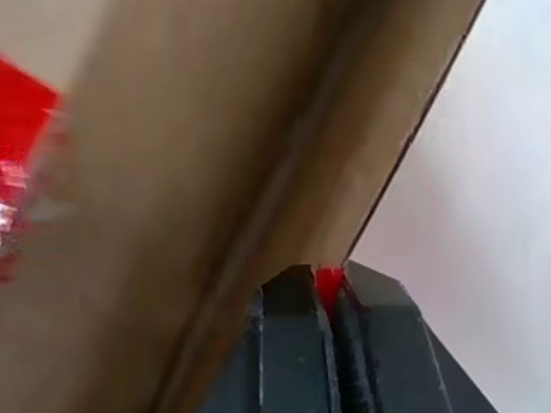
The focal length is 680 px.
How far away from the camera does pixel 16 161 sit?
0.285ft

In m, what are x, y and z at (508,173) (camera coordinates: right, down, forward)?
(0.044, -0.006, 0.128)

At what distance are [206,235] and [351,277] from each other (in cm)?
3.9

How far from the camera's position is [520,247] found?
0.410 ft

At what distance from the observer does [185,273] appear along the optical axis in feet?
0.385

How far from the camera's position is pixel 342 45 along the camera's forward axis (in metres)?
0.124

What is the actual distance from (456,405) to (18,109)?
0.064 metres

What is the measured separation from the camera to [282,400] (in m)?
0.063

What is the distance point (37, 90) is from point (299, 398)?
2.05 inches

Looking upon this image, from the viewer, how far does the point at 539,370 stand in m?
0.121

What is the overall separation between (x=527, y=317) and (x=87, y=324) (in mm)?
77

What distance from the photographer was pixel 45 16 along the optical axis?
3.48 inches

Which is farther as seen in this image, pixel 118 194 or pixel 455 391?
pixel 118 194

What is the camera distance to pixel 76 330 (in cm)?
10.2

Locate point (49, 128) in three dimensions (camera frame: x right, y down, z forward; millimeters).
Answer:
(-28, -10, 86)

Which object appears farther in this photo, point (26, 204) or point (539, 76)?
point (539, 76)

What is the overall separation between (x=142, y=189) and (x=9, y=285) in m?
0.023

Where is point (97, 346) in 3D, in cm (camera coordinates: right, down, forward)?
(-2.8, 2.2, 10.7)

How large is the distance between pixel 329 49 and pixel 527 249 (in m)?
0.052

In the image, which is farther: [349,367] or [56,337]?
[56,337]

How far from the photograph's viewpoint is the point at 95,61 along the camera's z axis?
0.285 ft
